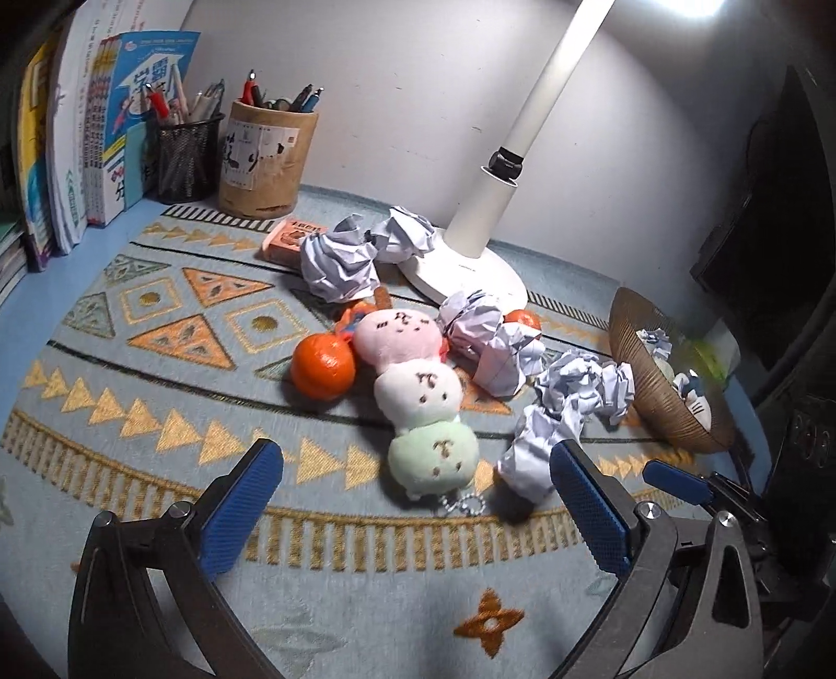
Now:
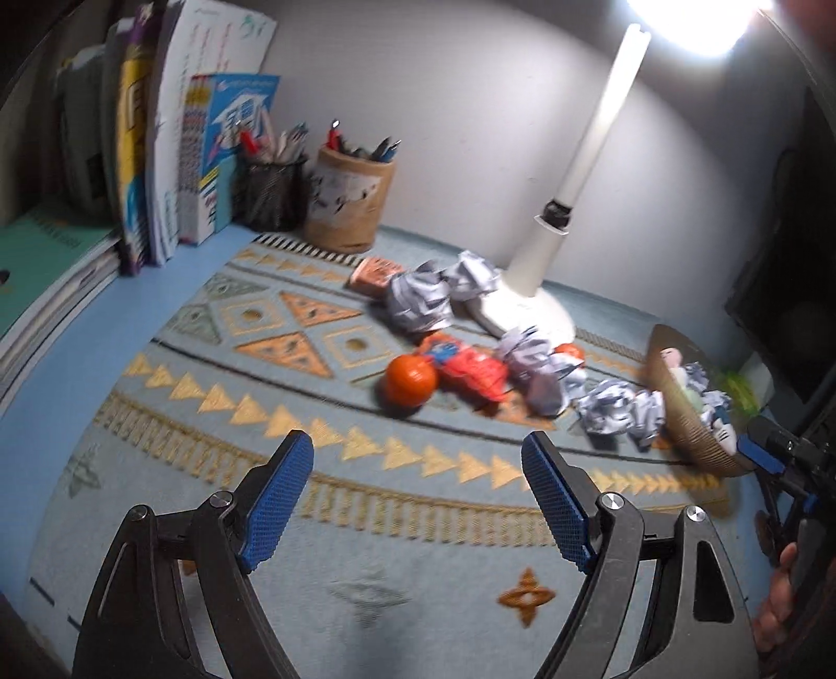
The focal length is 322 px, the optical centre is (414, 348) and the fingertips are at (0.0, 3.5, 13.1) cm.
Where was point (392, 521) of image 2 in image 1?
[312, 550]
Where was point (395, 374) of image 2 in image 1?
[304, 358]
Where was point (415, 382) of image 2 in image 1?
[330, 367]
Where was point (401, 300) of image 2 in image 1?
[316, 265]
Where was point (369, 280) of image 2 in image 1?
[282, 245]
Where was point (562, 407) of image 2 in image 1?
[518, 386]
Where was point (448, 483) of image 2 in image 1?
[377, 495]
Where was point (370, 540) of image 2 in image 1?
[287, 576]
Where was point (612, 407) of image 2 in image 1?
[578, 384]
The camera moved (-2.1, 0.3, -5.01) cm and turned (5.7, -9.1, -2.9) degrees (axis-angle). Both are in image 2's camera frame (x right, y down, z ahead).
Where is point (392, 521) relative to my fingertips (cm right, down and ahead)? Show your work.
Same point in image 1: (312, 550)
Lens distortion: too large to triangulate
Depth ≈ 17.2 cm
Right of the camera ≈ -1.3 cm
Down from the camera ≈ 10.3 cm
Offset = (right, down, depth) − fingertips = (-1.3, 10.3, 17.2) − (0.0, 3.5, 13.1) = (-1.3, 6.8, 4.1) cm
Between the fingers? no
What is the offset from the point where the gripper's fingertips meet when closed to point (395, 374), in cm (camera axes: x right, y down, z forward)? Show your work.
Same point in image 1: (304, 358)
Lens distortion: too large to triangulate
Depth ≈ 22.5 cm
Right of the camera = (x − centre x) × depth ÷ focal length = (395 − 414) × 22.5 ÷ 322 = -1.3 cm
Down from the camera = (y − centre y) × depth ÷ focal length = (374 − 348) × 22.5 ÷ 322 = 1.8 cm
Offset = (right, down, depth) − fingertips = (-1.3, 1.8, 22.5) − (0.0, 3.5, 13.1) = (-1.3, -1.7, 9.4) cm
Between the fingers? no
